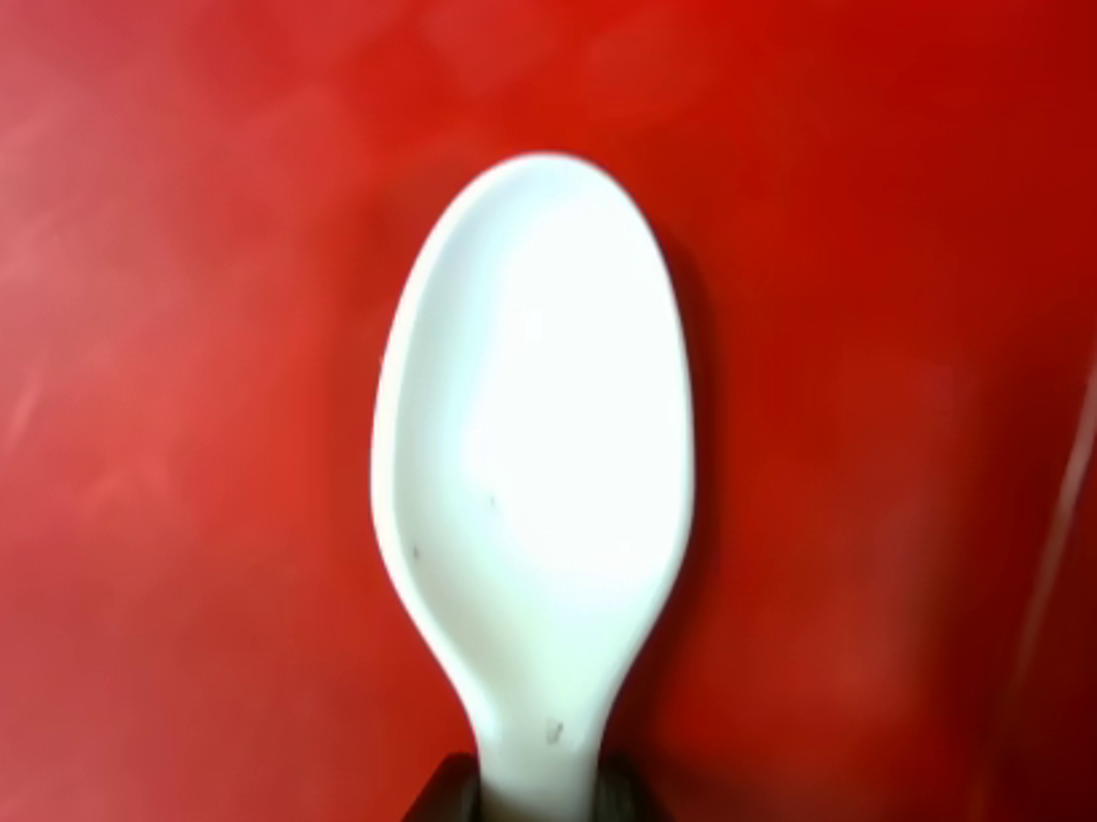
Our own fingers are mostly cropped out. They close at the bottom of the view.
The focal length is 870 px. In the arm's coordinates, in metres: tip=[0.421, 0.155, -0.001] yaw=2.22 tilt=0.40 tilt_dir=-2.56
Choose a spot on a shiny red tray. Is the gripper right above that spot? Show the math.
Shiny red tray: pixel (14, 401)
Spot straight below the gripper: (534, 795)
Offset right in the picture ≈ -0.059 m
Offset up in the picture ≈ 0.043 m
Picture right, in the arm's axes = (cos(yaw), sin(yaw)) = (cos(2.22), sin(2.22)) = (-0.605, 0.797)
Picture up, in the arm's axes = (-sin(yaw), cos(yaw)) = (-0.797, -0.605)
Move = offset right · picture right + offset up · picture up = -0.059 · (-0.605, 0.797) + 0.043 · (-0.797, -0.605) = (0.001, -0.073) m
Goal = tip + move = (0.421, 0.155) + (0.001, -0.073) = (0.422, 0.082) m
Distance to move = √(0.001² + (-0.073)²) = 0.073 m
Lined up (within 0.02 m)? 0.073 ≥ 0.02, so no
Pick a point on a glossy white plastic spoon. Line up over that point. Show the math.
Glossy white plastic spoon: pixel (540, 455)
Spot straight below the gripper: (534, 795)
Offset right in the picture ≈ -0.001 m
Offset up in the picture ≈ 0.037 m
Picture right, in the arm's axes = (cos(yaw), sin(yaw)) = (cos(2.22), sin(2.22)) = (-0.605, 0.797)
Picture up, in the arm's axes = (-sin(yaw), cos(yaw)) = (-0.797, -0.605)
Move = offset right · picture right + offset up · picture up = -0.001 · (-0.605, 0.797) + 0.037 · (-0.797, -0.605) = (-0.029, -0.023) m
Goal = tip + move = (0.421, 0.155) + (-0.029, -0.023) = (0.392, 0.132) m
Distance to move = √((-0.029)² + (-0.023)²) = 0.037 m
Lined up before moving (within 0.02 m)? 0.037 ≥ 0.02, so no
